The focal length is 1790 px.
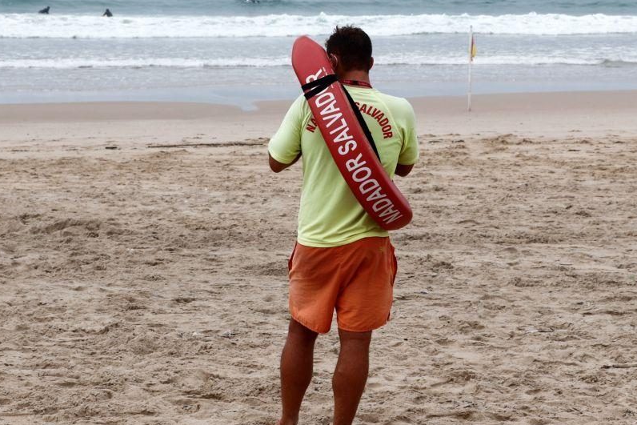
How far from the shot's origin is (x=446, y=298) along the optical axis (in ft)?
34.7

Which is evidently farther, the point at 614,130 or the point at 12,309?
the point at 614,130

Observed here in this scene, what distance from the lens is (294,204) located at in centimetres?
1463

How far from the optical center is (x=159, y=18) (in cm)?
6185

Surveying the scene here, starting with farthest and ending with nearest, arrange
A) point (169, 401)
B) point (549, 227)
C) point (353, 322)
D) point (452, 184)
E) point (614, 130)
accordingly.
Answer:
point (614, 130) > point (452, 184) > point (549, 227) > point (169, 401) > point (353, 322)

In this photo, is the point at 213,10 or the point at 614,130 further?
the point at 213,10

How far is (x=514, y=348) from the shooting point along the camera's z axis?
911 cm

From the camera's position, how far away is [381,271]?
6.47 metres

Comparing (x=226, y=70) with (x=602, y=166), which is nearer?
(x=602, y=166)

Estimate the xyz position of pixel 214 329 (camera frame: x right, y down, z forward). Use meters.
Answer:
(-0.55, 0.62, 9.55)

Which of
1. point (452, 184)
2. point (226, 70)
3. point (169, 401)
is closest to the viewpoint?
point (169, 401)

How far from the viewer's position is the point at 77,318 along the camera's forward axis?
9698 millimetres

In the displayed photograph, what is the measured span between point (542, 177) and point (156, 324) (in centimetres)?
745

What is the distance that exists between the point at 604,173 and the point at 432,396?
29.3 feet

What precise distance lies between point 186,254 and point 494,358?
3.75 m

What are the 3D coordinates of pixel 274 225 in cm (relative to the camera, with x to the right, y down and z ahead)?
(-33, 10, 1349)

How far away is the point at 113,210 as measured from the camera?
547 inches

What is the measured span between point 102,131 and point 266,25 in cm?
3754

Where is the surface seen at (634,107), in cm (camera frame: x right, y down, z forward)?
(473, -157, 2682)

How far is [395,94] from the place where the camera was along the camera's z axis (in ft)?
99.4

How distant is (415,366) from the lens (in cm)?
869

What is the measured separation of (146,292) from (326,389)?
2698mm

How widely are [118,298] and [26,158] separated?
8.17 m
